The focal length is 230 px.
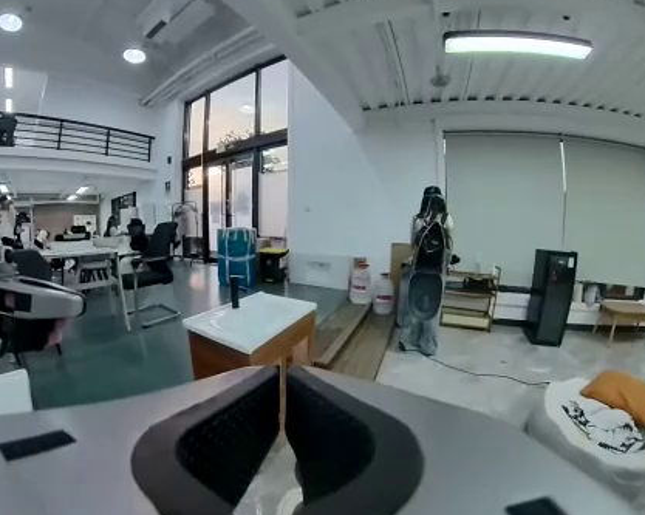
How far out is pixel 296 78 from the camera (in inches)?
136.70

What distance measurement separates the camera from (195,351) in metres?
0.923

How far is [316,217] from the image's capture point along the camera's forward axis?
3635mm

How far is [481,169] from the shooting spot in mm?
2802

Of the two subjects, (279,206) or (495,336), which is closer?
(495,336)

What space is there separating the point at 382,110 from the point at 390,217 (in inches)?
60.12

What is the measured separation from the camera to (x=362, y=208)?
3.357 metres

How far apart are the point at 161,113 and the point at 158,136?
2.405ft

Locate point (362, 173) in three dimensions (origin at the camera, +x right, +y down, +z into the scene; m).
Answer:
(0.601, -1.206, 3.305)

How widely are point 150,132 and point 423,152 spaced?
7152 millimetres

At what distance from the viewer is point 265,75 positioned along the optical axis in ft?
13.503

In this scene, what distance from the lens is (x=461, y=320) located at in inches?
107.79

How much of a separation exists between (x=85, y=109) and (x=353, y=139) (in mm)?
6538

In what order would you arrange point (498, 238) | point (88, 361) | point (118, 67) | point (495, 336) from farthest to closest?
point (118, 67) > point (498, 238) > point (495, 336) > point (88, 361)

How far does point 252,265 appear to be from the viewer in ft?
11.224

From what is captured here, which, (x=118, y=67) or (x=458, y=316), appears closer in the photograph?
(x=458, y=316)

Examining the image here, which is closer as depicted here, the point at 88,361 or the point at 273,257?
the point at 88,361

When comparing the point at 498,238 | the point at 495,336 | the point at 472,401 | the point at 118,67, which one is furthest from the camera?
the point at 118,67

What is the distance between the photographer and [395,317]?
2.871 meters

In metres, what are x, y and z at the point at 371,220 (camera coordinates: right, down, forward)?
(0.713, -0.528, 3.332)

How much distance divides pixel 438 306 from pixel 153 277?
2627 millimetres

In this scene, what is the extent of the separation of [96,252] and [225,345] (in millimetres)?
1450

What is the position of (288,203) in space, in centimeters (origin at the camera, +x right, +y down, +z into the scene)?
(-55.4, -90.5, 379.0)
